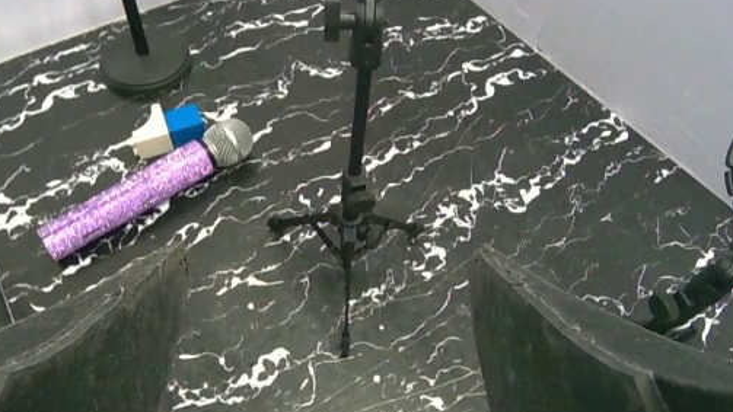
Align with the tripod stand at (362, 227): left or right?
right
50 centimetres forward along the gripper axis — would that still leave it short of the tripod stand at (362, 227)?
Nope.
